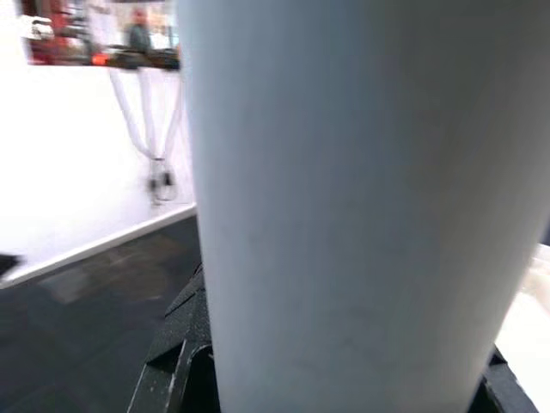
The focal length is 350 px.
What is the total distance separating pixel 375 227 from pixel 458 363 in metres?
0.028

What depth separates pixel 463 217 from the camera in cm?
4.0

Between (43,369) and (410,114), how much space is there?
1.191ft

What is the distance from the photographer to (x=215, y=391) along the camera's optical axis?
64mm

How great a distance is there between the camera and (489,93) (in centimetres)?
3.5

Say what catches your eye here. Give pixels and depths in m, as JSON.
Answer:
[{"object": "white leg", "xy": [344, 206], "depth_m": 0.042}]

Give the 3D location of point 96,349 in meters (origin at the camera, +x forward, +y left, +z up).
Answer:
(0.315, 0.163, -0.133)

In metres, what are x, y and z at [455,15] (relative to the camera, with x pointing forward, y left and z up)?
(0.034, -0.017, 0.018)

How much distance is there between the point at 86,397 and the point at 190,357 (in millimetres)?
281

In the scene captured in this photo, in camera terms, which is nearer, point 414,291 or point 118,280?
point 414,291

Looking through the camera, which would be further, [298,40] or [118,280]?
[118,280]

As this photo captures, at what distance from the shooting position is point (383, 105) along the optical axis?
1.42 inches

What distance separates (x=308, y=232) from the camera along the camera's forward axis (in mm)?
44

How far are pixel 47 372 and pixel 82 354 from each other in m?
0.027

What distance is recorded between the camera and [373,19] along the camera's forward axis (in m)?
0.033

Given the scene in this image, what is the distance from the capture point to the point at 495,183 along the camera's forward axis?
1.46 inches

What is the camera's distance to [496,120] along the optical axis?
3.6cm
